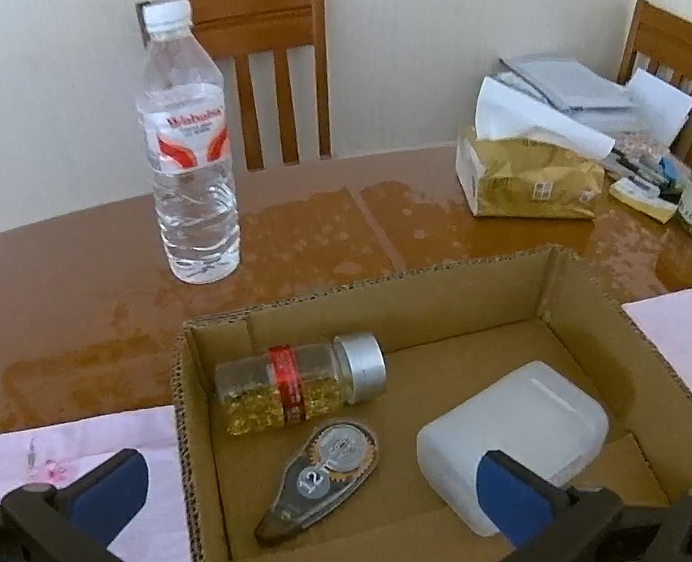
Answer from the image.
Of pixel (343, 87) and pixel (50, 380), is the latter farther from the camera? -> No.
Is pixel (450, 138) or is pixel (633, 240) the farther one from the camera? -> Pixel (450, 138).
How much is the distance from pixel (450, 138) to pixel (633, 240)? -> 0.97 m.
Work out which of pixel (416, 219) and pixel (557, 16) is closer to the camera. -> Pixel (416, 219).
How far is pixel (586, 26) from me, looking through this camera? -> 1.27 m.
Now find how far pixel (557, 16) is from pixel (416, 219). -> 1.13 m.
